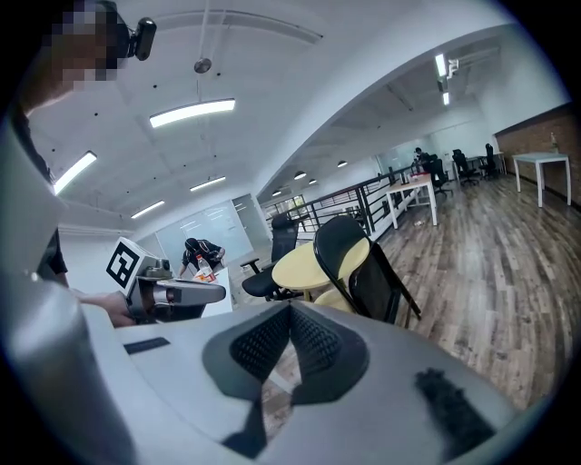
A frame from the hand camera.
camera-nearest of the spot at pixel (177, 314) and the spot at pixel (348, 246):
The spot at pixel (177, 314).
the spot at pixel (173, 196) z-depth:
403 centimeters.
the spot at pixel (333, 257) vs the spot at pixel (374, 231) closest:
The spot at pixel (333, 257).
